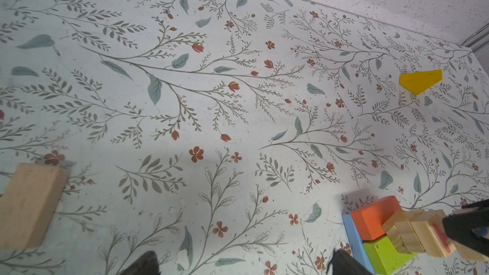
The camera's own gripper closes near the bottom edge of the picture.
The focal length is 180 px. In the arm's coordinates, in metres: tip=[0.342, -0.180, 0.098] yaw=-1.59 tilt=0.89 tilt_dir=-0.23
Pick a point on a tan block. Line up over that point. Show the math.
Tan block: at (28, 205)
Where the gripper would land: (221, 251)
Offset right in the picture ≈ -0.153 m
Offset up in the picture ≈ 0.034 m
Picture right, in the arm's axes = (cos(yaw), sin(yaw)) = (cos(-1.59), sin(-1.59)) = (-0.019, -1.000)
Picture up, in the arm's axes = (-sin(yaw), cos(yaw)) = (1.000, -0.019)
Move = offset right × picture right + offset up × picture up = -0.153 × (-0.019, -1.000) + 0.034 × (1.000, -0.019) = (0.037, 0.152) m
Target = tip + move = (0.342, -0.180) + (0.037, 0.152) = (0.379, -0.028) m
Distance to move = √(0.037² + 0.152²) = 0.156 m
Lined up before the move (within 0.02 m)? 0.156 ≥ 0.02, so no
